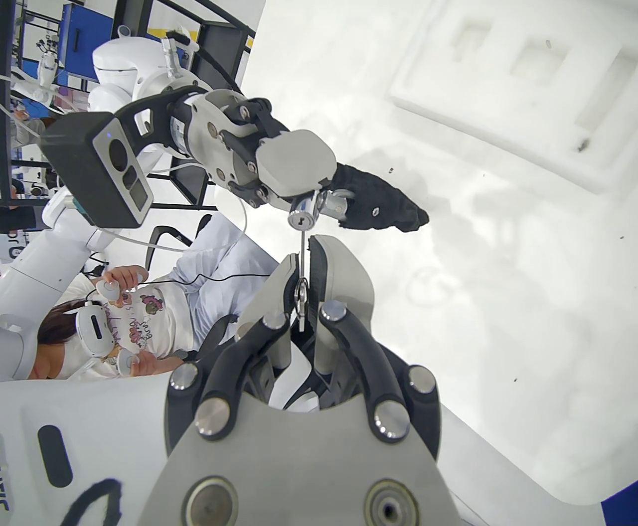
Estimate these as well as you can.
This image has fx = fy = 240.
[request] Which would the camera see as farther away: point x=155, y=309 or point x=211, y=19?
[reply] point x=211, y=19
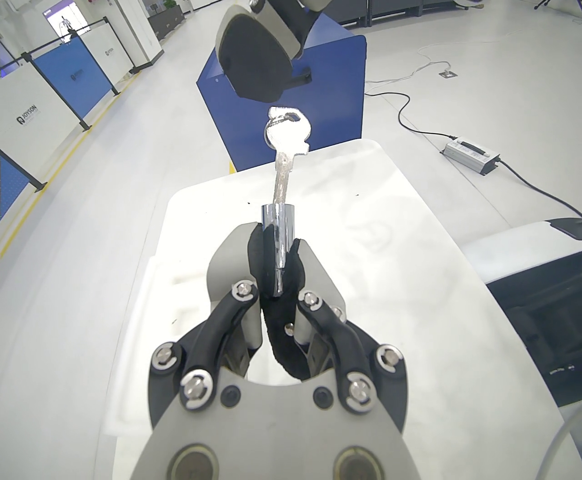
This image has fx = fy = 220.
[request] Which would the camera see as farther away: point x=418, y=308 or point x=320, y=122?
[reply] point x=320, y=122
